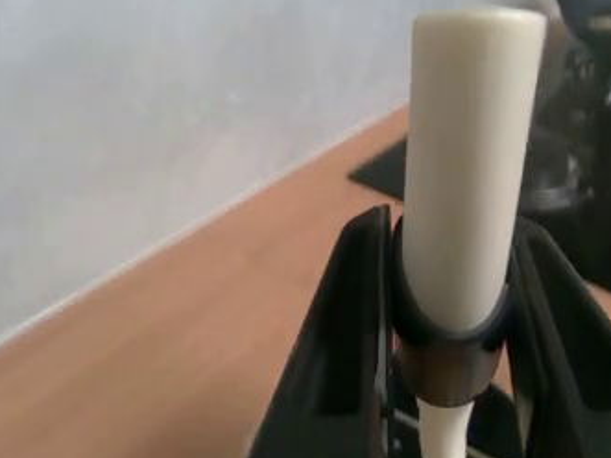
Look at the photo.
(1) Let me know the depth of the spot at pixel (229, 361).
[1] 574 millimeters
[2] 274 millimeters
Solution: [1]
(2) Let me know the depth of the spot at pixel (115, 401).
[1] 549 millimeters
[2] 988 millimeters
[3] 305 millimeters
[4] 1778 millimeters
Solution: [1]
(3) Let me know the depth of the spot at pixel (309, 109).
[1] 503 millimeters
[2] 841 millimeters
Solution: [2]
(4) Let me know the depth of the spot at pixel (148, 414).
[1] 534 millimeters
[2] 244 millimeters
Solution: [1]
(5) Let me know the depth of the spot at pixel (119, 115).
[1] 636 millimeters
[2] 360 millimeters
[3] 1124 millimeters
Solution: [1]
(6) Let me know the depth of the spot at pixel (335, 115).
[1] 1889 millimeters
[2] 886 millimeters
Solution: [2]
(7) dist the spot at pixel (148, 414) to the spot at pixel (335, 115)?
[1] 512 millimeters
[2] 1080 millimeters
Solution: [1]
